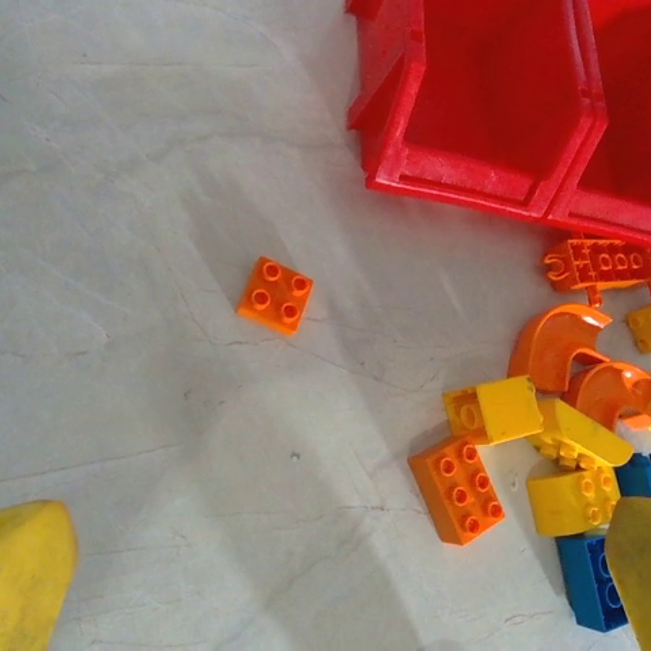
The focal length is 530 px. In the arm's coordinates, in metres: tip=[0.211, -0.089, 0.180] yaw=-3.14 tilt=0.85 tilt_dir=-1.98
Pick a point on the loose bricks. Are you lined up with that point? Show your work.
Loose bricks: pixel (560, 421)
Where the gripper would land if it went straight down: (183, 509)
Gap right in the picture ≈ 0.196 m
Gap up in the picture ≈ 0.045 m
Picture right, in the arm's axes = (cos(yaw), sin(yaw)) = (cos(-3.14), sin(-3.14)) = (-1.000, -0.002)
Picture up, in the arm's axes = (-sin(yaw), cos(yaw)) = (0.002, -1.000)
Move = gap right × picture right + gap up × picture up = 0.196 × (-1.000, -0.002) + 0.045 × (0.002, -1.000) = (-0.196, -0.045) m
New position = tip + move = (0.211, -0.089) + (-0.196, -0.045) = (0.015, -0.134) m
Distance to move = √((-0.196)² + (-0.045)²) = 0.201 m
Lined up (within 0.02 m)? 0.201 ≥ 0.02, so no
